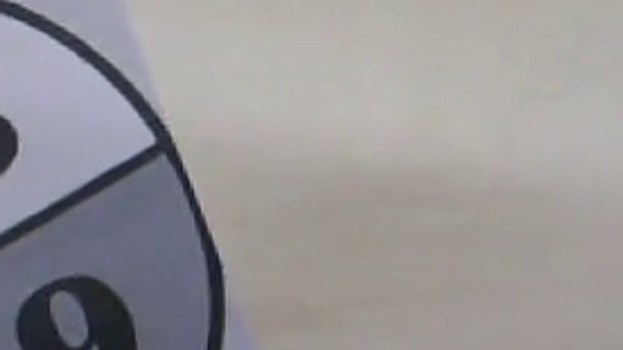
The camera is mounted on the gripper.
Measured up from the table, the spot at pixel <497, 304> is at 0 millimetres.
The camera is 188 millimetres above the table.
